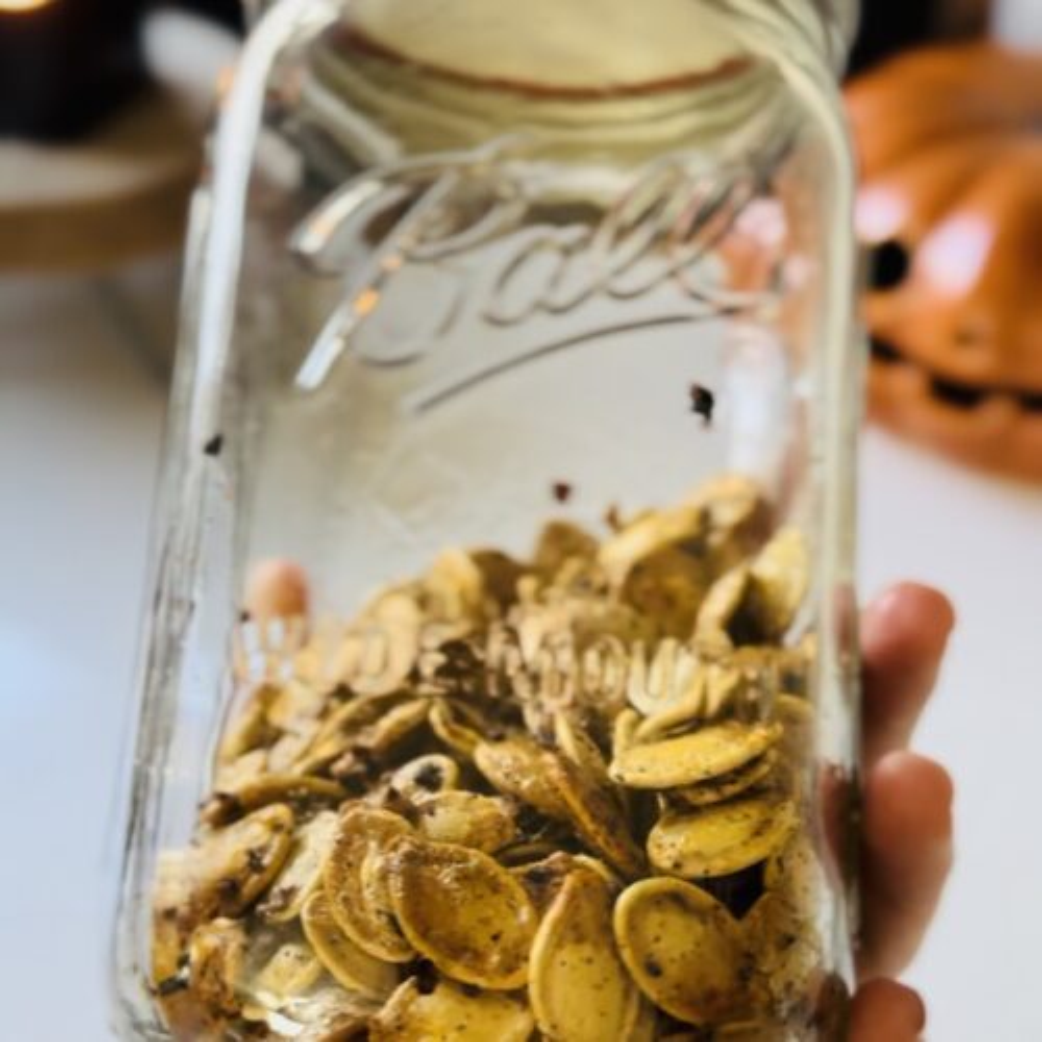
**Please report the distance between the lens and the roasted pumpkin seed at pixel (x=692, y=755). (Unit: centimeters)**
~29 cm

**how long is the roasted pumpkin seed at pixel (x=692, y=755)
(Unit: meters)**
~0.02 m

